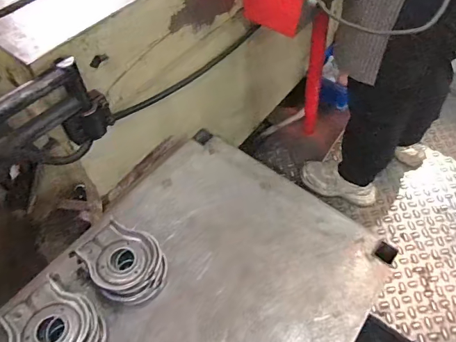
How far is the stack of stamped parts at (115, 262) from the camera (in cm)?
67.7
